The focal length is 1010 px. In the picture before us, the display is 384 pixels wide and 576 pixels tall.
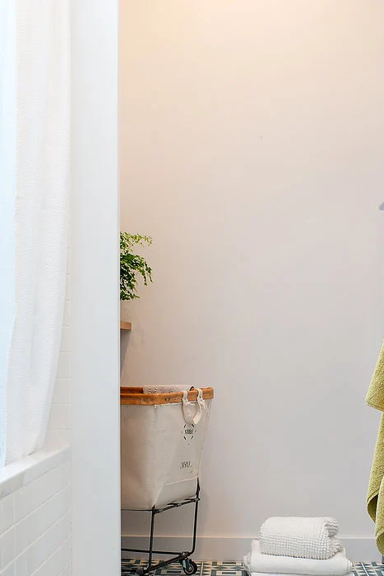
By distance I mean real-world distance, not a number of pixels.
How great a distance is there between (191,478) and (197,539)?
0.47 metres

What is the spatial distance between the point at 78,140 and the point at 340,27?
4.49 feet

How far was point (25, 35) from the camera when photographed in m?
2.62

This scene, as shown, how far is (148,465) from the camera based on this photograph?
3.40 metres

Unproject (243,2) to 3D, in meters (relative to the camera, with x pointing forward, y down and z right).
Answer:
(4.09, -1.09, 0.20)

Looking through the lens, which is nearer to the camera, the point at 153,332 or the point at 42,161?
the point at 42,161

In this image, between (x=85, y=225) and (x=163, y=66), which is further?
(x=163, y=66)

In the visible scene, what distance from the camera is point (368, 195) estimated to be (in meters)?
4.01

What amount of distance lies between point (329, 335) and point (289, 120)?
2.79ft

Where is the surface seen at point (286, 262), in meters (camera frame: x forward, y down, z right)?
(4.01, -0.10, 0.37)

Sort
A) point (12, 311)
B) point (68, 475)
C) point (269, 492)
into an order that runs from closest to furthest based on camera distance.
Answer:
point (12, 311) < point (68, 475) < point (269, 492)

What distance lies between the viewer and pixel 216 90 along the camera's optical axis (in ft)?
13.3

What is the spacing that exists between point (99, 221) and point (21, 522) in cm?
110

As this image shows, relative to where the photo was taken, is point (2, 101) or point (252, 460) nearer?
point (2, 101)

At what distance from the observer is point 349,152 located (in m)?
4.02

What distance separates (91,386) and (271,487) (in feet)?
3.62

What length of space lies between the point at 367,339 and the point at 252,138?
900 millimetres

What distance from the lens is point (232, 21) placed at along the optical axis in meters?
4.08

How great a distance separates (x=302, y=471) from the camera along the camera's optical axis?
3947 mm

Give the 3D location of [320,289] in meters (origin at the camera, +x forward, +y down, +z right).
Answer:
(3.99, 0.01, 0.50)

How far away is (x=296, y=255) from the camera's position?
4005mm

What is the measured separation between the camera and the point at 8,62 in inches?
99.5

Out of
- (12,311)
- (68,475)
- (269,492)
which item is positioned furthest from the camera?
(269,492)
